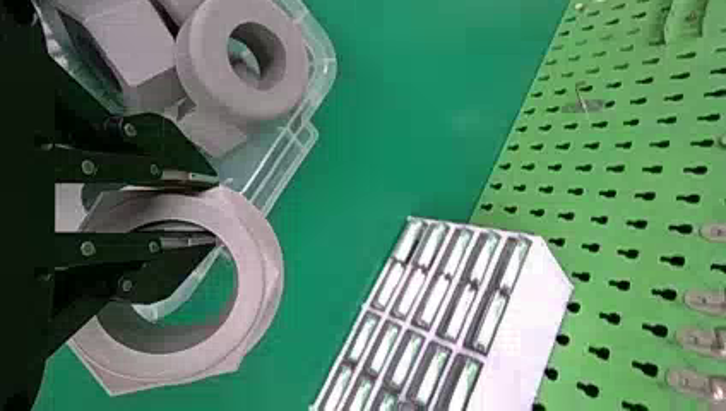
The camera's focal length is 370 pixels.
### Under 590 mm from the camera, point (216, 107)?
yes

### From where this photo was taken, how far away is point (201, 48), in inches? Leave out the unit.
10.0

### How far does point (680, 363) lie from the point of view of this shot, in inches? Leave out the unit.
16.8

